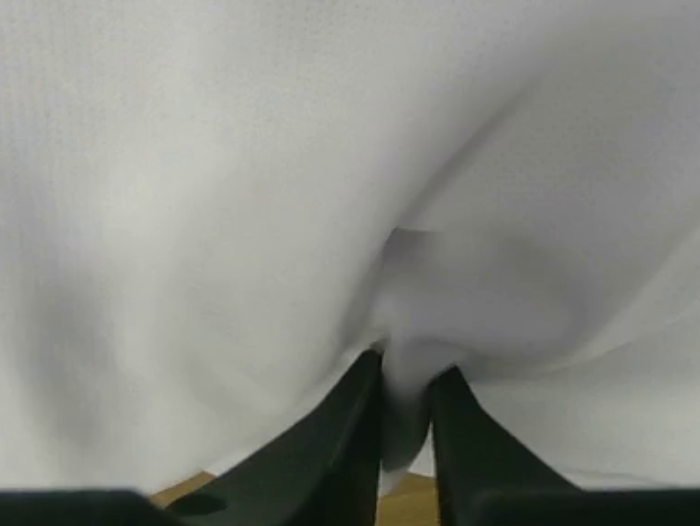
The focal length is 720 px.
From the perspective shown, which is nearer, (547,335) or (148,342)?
(547,335)

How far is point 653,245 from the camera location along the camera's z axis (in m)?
0.119

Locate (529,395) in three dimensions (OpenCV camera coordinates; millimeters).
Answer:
(36, 27, 142)

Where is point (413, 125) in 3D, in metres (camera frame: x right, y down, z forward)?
(0.010, -0.022, 0.114)

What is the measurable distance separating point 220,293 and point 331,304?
0.022 meters

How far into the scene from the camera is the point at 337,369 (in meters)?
0.144

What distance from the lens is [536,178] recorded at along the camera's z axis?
4.66 inches

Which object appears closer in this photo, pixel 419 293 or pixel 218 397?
pixel 419 293

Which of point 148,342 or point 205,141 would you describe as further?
point 148,342

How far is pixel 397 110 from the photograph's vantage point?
0.114 meters

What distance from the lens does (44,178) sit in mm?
137

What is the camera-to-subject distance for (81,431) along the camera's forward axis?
16.4cm

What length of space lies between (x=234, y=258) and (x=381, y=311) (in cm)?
2.9

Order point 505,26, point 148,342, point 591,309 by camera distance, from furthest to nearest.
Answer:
point 148,342 > point 591,309 > point 505,26

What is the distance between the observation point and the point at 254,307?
0.456 feet

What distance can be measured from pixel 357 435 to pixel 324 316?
35 millimetres

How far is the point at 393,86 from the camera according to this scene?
0.371 feet

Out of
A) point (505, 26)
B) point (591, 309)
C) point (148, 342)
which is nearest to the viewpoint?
point (505, 26)

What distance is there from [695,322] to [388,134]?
0.066m

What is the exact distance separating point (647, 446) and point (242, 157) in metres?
0.099

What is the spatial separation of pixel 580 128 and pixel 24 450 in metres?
0.138

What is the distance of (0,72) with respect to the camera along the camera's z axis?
0.419 ft

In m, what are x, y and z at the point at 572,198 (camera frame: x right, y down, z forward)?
(0.038, -0.011, 0.118)
